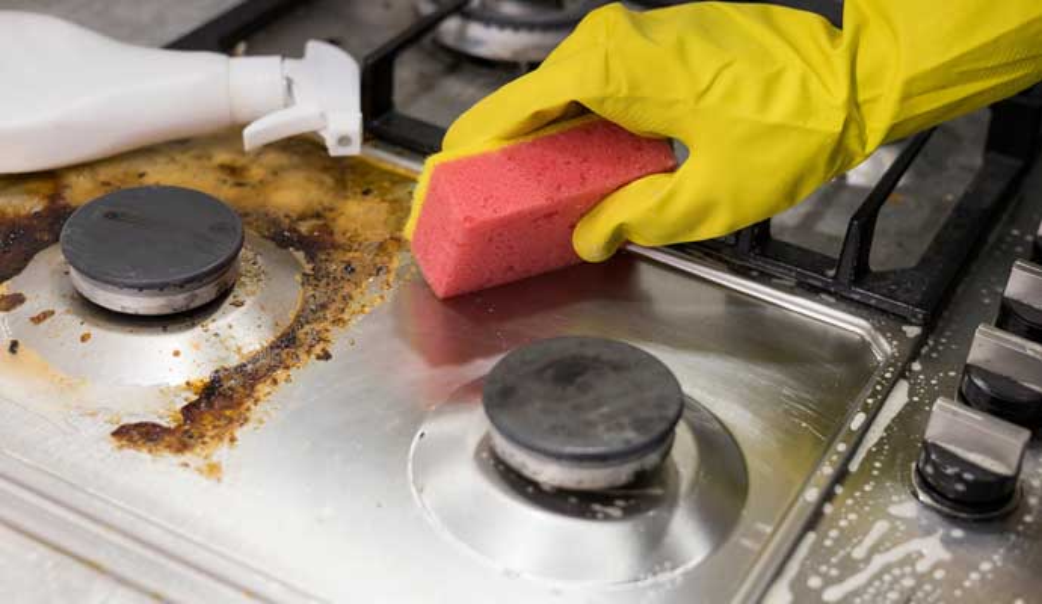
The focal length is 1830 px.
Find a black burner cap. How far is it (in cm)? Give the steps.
Location: (583, 399)
Edge pixels: (484, 393), (681, 406)
Span in the image = sqrt((681 - 484)^2 + (406 - 393)^2) = 197 px
Real span: about 6.4 cm
Distance from the camera = focal length * real span / span in the image = 1830 * 6.4 / 197 = 59.5 cm
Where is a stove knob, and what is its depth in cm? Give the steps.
Location: (970, 462)
Edge pixels: (950, 400), (985, 517)
Span in the image = sqrt((985 - 950)^2 + (517 - 400)^2) = 122 px
Real span: about 4.0 cm
Distance from the camera = focal length * real span / span in the image = 1830 * 4.0 / 122 = 60.0 cm
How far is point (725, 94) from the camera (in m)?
0.67
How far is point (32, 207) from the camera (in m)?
0.72
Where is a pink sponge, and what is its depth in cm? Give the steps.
Location: (524, 204)
Edge pixels: (419, 258), (663, 141)
Span in the image = sqrt((663 - 419)^2 + (258 - 141)^2) = 271 px
Real span: about 10.0 cm
Distance from the camera = focal length * real span / span in the image = 1830 * 10.0 / 271 = 67.5 cm
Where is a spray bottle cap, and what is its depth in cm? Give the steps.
Location: (305, 98)
Edge pixels: (231, 91), (360, 104)
Span in the image = sqrt((360 - 231)^2 + (104 - 91)^2) = 130 px
Real span: about 5.3 cm
Distance from the camera = focal length * real span / span in the image = 1830 * 5.3 / 130 = 74.6 cm
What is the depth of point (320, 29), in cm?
86.8
